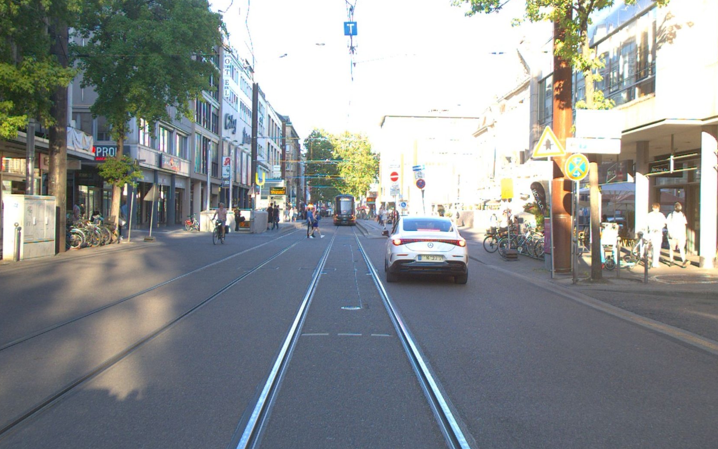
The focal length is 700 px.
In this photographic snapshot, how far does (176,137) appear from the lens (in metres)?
54.6

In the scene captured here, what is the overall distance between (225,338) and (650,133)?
56.5ft

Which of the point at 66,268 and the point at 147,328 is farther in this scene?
the point at 66,268

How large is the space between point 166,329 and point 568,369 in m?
5.11

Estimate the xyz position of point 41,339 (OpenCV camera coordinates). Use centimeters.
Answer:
(-386, 133, 853)

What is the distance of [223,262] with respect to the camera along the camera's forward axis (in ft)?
68.6

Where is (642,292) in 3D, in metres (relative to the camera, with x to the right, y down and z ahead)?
(5.82, 1.32, 14.24)

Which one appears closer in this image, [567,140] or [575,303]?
[575,303]

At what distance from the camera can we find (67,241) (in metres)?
22.9

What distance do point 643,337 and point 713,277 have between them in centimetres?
869

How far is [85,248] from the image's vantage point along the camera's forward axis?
23849 mm

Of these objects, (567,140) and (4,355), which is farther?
(567,140)

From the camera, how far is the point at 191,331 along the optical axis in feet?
29.6

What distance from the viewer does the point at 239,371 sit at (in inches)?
276

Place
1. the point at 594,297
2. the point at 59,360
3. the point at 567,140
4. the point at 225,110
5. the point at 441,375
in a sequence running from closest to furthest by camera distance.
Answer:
the point at 441,375 → the point at 59,360 → the point at 594,297 → the point at 567,140 → the point at 225,110

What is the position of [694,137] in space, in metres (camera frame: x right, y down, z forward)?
(10.94, -2.71, 22.50)

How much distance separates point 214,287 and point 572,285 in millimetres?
7911

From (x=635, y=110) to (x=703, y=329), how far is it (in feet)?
40.5

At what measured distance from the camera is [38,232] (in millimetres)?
18771

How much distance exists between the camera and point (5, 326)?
9096 millimetres

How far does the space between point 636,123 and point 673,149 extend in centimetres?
698

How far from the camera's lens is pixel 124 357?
7579 mm

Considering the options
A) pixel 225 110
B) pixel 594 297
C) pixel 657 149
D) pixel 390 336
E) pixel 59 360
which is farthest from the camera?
pixel 225 110
